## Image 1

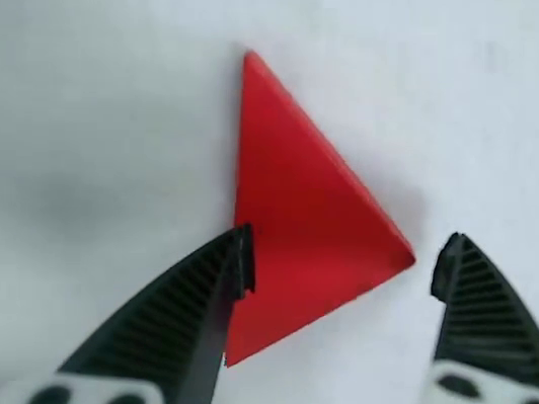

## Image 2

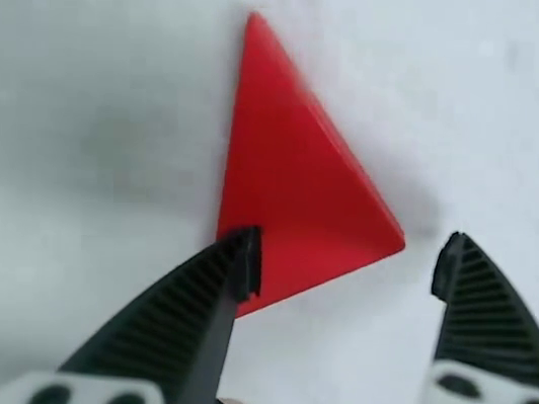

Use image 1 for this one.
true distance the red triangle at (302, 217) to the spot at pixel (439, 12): 0.059 m
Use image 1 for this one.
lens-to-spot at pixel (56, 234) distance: 0.132 m
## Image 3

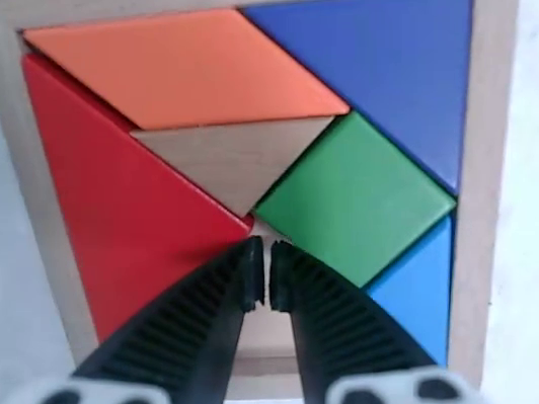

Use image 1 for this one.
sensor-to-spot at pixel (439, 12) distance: 0.103 m
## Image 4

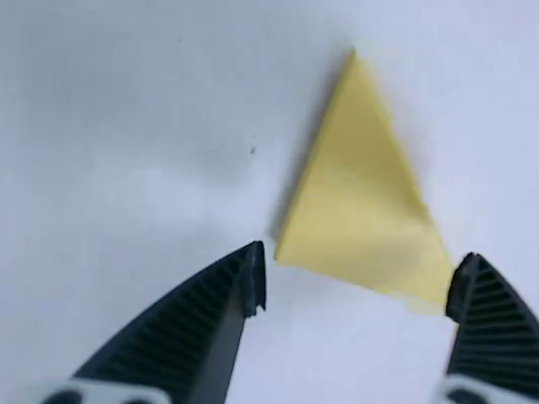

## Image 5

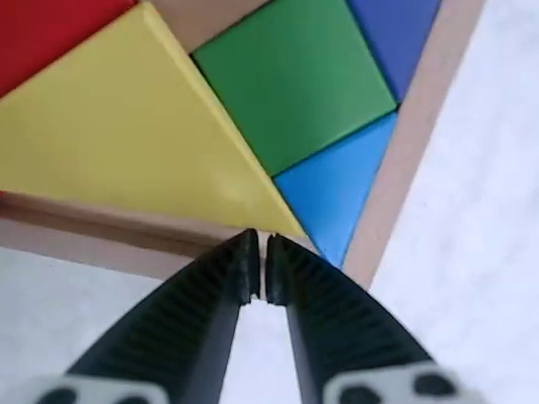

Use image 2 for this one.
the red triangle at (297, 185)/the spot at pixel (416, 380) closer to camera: the red triangle at (297, 185)
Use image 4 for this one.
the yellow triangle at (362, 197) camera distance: 0.136 m
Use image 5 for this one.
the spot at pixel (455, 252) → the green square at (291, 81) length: 0.072 m
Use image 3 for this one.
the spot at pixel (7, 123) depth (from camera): 0.114 m
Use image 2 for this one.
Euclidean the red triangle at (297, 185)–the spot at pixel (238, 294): 0.031 m
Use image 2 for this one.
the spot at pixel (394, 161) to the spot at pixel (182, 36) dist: 0.057 m
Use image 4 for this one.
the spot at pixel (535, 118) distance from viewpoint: 0.124 m
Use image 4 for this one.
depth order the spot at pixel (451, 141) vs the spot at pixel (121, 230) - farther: the spot at pixel (121, 230)
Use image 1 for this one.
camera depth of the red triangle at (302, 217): 0.120 m
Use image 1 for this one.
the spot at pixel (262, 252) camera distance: 0.127 m
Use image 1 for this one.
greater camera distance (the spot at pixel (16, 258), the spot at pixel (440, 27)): the spot at pixel (16, 258)
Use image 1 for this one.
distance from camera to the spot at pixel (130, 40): 0.109 m
